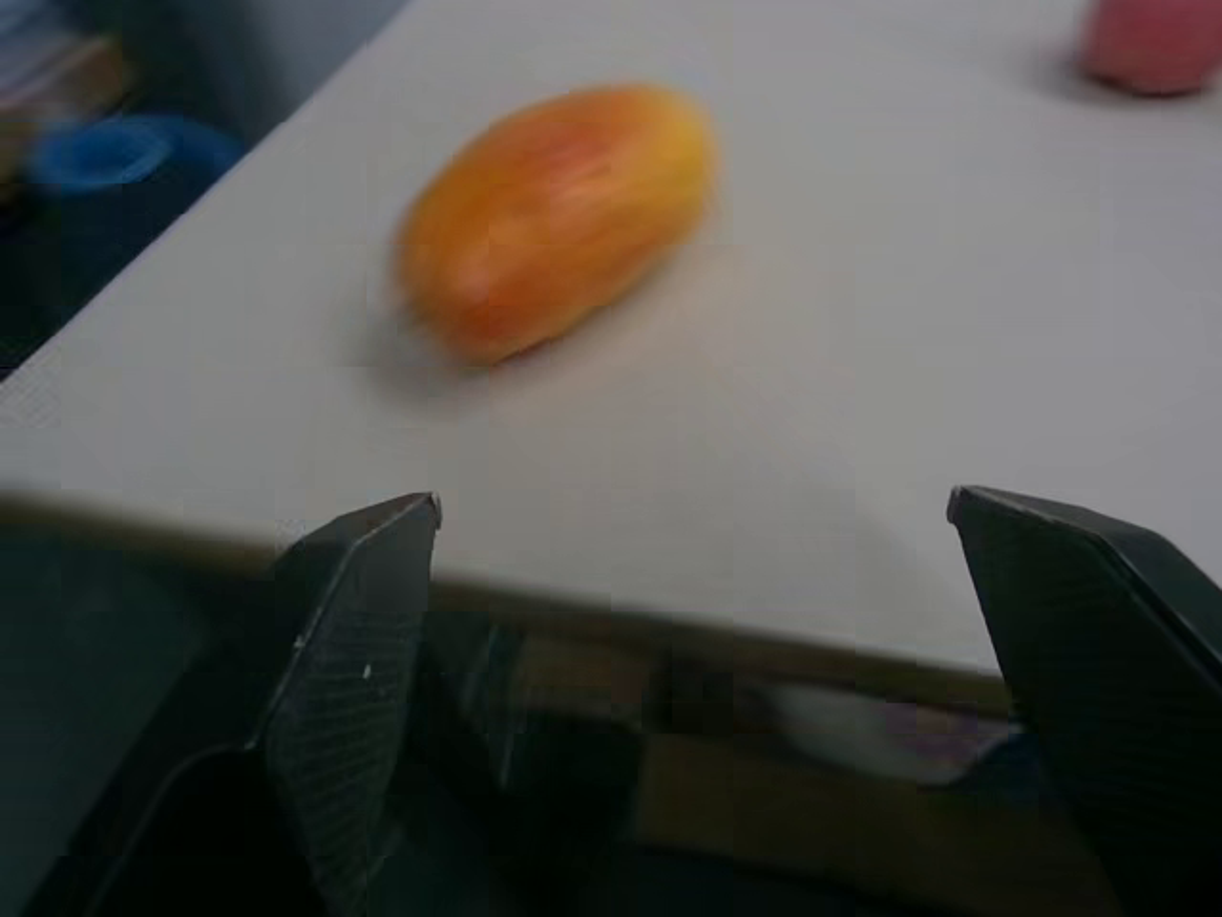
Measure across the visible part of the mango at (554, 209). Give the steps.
Real size ≈ 5.8 cm
Edge pixels: (498, 123), (614, 300)
Apparent size = √((614 − 498)² + (300 − 123)²) = 212 px
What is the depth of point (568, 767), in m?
0.820
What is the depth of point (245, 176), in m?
0.292
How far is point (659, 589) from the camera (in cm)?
16.3
